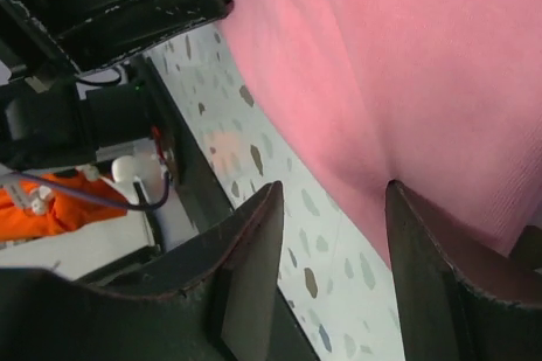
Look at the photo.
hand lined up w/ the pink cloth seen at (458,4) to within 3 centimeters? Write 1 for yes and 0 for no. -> 0
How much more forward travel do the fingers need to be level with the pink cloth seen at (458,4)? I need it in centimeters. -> 1.0 centimeters.
